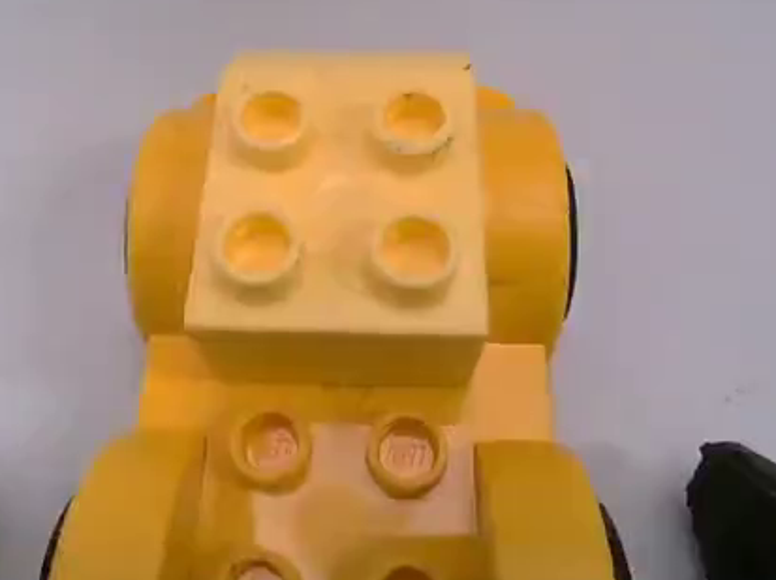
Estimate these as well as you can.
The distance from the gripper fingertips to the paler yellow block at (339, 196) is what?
Roughly 3.9 cm.
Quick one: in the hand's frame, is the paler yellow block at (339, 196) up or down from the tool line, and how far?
Up 3.9 cm.
